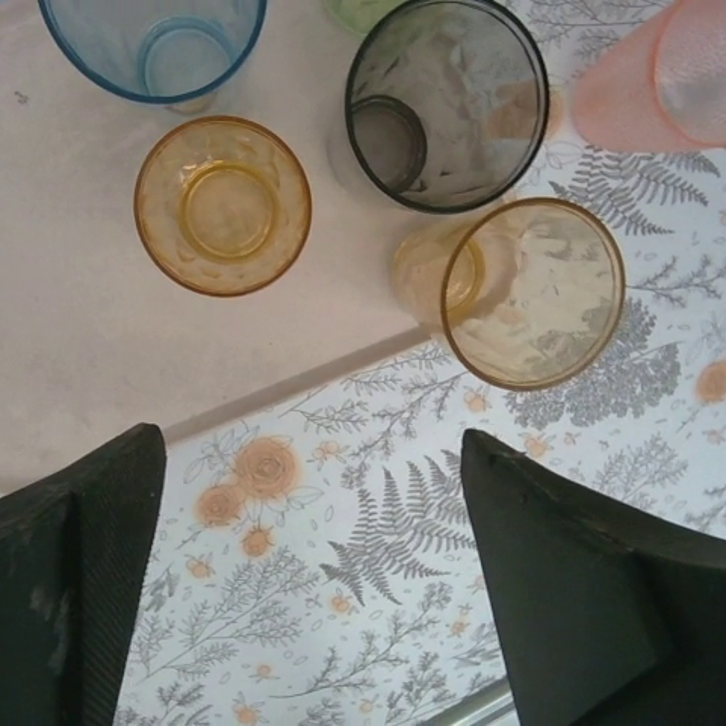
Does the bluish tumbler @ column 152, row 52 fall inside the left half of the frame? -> yes
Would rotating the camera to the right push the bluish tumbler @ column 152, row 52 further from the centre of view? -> yes
